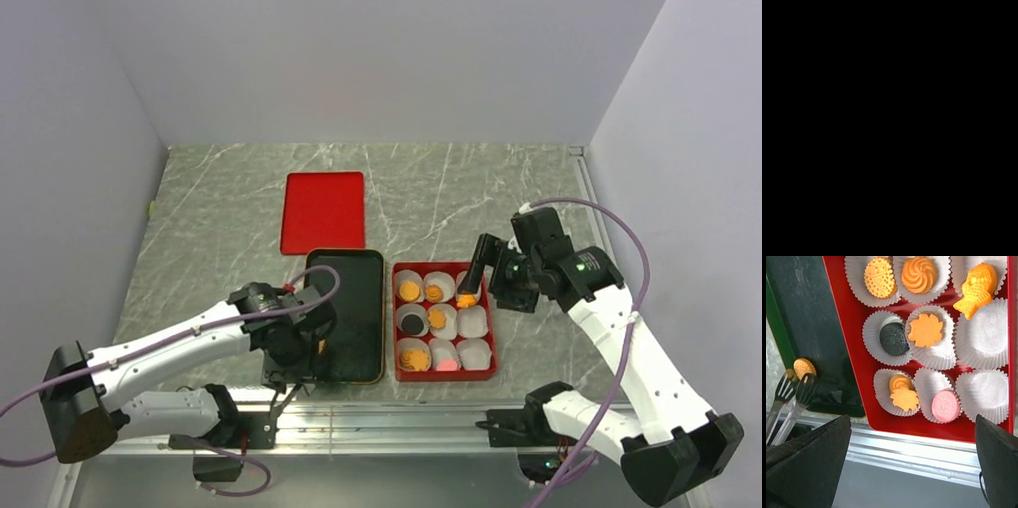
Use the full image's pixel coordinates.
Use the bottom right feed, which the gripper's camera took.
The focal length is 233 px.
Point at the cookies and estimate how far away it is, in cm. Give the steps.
Location: (926, 330)
Opposite edges: (925, 313), (925, 346)
Apparent span = 346 - 313 = 33 px
Actual span: about 4.1 cm
Distance = focal length * actual span / apparent span = 233 * 4.1 / 33 = 28.9 cm
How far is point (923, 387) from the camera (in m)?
0.330
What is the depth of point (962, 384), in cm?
30.2
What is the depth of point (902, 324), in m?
0.310
